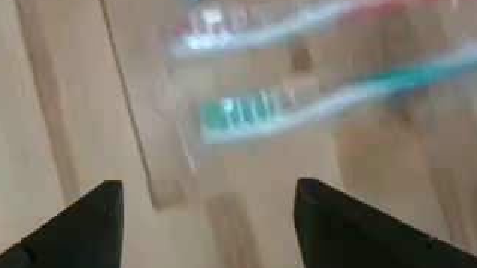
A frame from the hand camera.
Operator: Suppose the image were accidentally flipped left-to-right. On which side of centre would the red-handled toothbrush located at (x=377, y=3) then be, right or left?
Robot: left
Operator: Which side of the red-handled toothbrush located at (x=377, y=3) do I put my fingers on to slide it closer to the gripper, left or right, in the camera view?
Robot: right
